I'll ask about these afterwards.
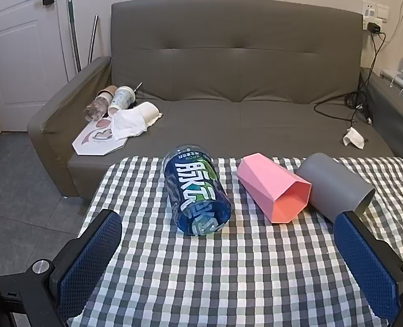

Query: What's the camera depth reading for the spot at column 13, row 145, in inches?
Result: 55.6 inches
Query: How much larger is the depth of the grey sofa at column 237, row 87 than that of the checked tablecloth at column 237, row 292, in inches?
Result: 32.2 inches
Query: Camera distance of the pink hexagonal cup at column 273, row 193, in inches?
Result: 11.5 inches
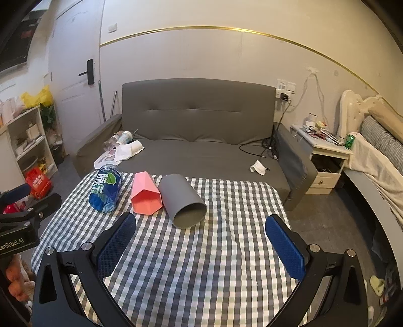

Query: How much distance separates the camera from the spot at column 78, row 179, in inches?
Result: 45.2 inches
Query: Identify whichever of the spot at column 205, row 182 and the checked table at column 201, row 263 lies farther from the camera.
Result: the spot at column 205, row 182
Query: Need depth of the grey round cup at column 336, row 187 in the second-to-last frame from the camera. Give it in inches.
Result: 11.4 inches
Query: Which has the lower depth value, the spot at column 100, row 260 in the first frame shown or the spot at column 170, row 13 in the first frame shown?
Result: the spot at column 100, row 260 in the first frame shown
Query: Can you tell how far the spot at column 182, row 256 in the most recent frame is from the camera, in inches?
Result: 9.4 inches
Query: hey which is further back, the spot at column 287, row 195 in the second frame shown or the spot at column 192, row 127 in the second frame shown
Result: the spot at column 192, row 127 in the second frame shown
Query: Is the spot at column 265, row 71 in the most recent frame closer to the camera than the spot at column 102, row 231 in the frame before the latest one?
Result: no
